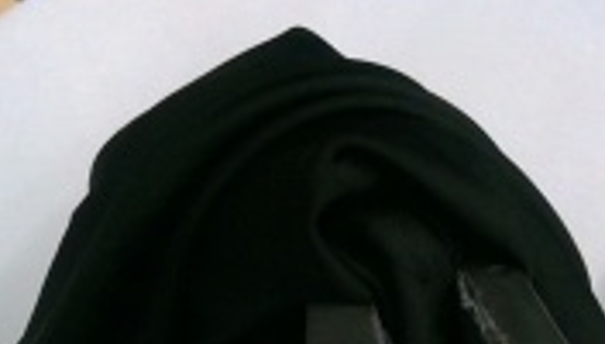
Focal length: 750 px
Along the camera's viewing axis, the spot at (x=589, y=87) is 0.433m out.
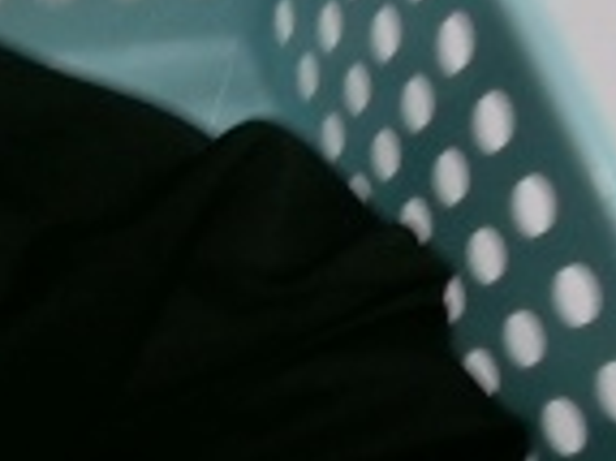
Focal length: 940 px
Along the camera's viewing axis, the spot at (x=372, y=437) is 0.140m out.
